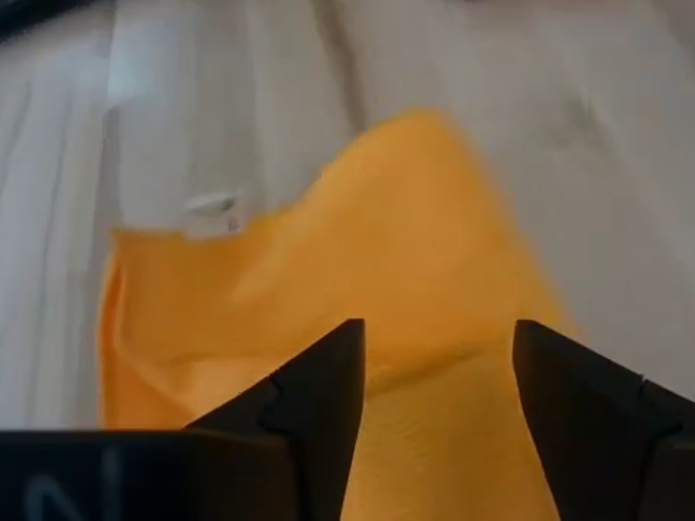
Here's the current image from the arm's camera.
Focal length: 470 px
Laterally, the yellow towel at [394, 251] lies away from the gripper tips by 1.5 cm left.
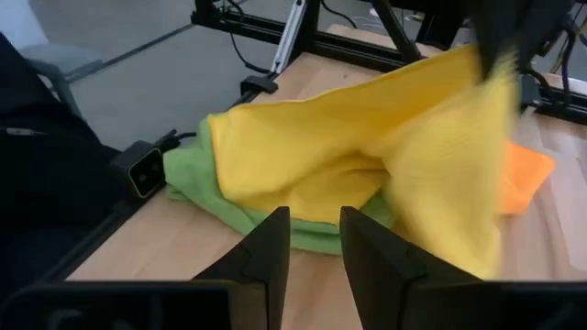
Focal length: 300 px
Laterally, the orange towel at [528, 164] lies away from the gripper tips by 29.3 cm right.
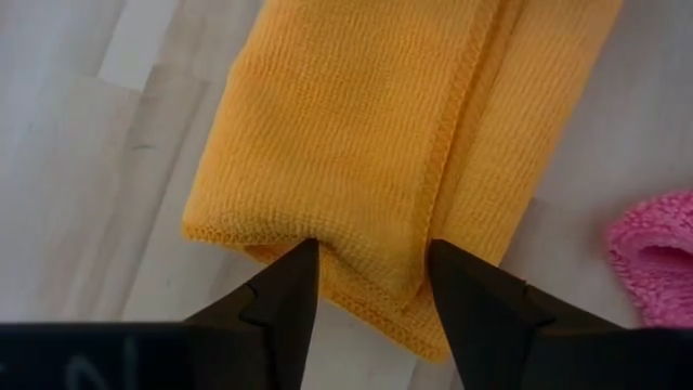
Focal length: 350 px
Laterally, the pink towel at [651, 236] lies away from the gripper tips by 7.9 cm right.
